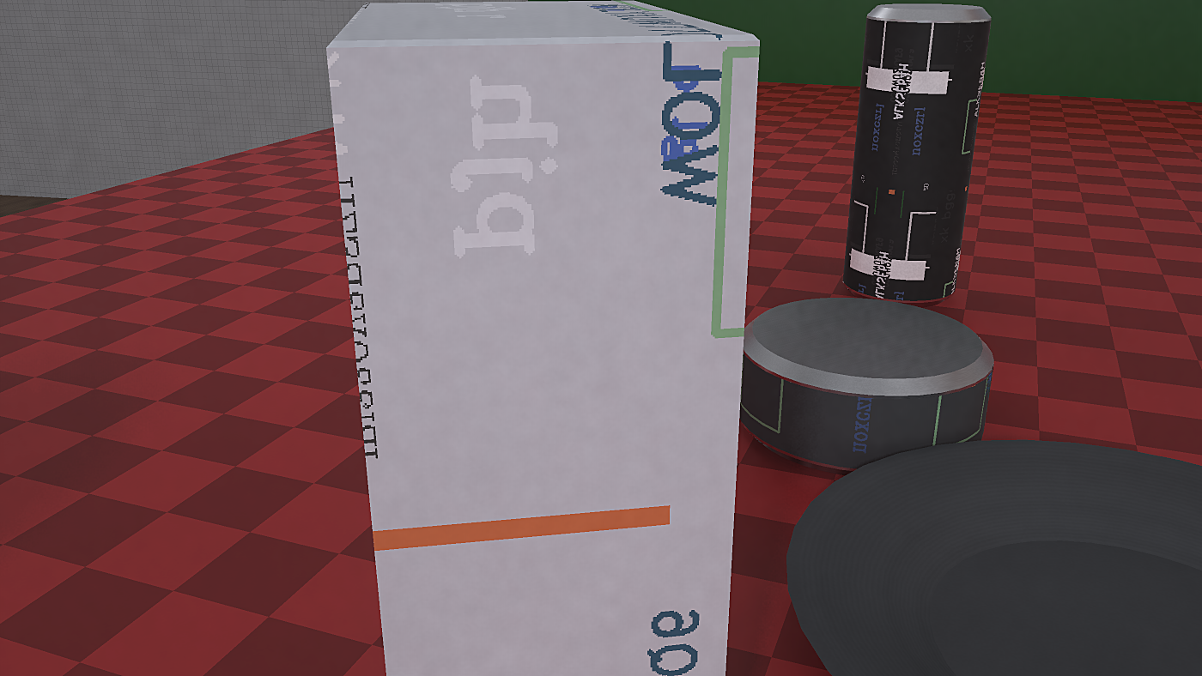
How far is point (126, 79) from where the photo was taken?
119.67 inches

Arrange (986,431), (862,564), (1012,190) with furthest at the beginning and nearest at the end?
(1012,190) > (986,431) > (862,564)

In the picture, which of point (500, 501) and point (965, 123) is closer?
point (500, 501)

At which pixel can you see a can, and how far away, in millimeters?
(861, 381), 316 millimeters

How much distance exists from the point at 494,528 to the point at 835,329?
217 mm

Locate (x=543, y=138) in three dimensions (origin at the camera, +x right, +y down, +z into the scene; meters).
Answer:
(-0.008, -0.028, 0.143)

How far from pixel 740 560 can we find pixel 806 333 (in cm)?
9.8

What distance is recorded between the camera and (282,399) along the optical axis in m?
0.385

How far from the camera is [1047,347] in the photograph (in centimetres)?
43.3

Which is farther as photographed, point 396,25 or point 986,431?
point 986,431

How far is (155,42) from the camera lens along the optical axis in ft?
9.771

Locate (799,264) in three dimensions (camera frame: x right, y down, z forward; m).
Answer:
(0.106, -0.039, 0.543)

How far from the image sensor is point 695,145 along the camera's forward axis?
0.481 feet

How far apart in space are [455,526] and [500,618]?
0.020 metres

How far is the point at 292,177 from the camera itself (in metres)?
0.745

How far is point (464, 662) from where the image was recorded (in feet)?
0.566

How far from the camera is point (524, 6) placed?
0.203 meters

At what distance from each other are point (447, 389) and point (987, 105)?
103.8 cm
